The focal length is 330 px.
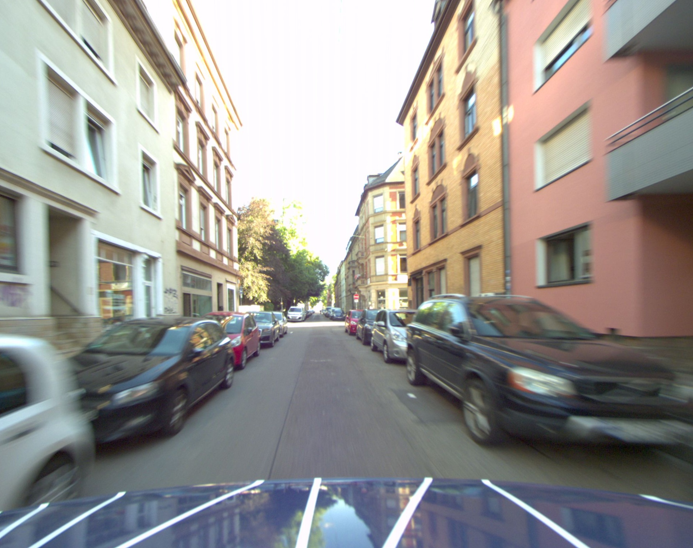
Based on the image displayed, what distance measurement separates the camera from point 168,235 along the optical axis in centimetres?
1244

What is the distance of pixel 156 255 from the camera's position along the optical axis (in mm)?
11323

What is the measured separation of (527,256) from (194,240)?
1335 centimetres

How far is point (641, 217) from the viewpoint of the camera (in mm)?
6908

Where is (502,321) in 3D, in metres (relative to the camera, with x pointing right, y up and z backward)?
(2.14, -0.68, -4.69)

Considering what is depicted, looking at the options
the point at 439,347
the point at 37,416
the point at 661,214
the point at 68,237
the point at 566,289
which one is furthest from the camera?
the point at 566,289

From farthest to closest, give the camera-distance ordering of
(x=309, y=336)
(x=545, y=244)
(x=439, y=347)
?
(x=309, y=336) → (x=545, y=244) → (x=439, y=347)

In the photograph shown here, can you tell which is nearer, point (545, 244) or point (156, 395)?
point (156, 395)

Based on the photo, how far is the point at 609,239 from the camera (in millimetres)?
7554

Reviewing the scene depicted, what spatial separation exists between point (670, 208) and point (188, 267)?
15.0 m

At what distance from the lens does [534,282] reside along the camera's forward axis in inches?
390

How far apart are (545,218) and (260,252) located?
32.8 meters

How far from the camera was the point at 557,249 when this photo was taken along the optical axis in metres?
10.2

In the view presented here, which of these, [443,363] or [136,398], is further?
[443,363]

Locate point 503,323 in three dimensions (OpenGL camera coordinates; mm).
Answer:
(2090, -694, -4553)

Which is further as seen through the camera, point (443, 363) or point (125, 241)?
point (125, 241)

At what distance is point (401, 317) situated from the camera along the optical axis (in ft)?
32.6

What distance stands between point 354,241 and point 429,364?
4864 centimetres

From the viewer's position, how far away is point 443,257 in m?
16.9

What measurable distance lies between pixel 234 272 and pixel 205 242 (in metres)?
4.64

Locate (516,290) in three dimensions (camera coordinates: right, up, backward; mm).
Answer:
(5277, -563, -10779)

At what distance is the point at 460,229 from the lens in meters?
15.0

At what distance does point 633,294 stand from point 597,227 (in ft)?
5.55
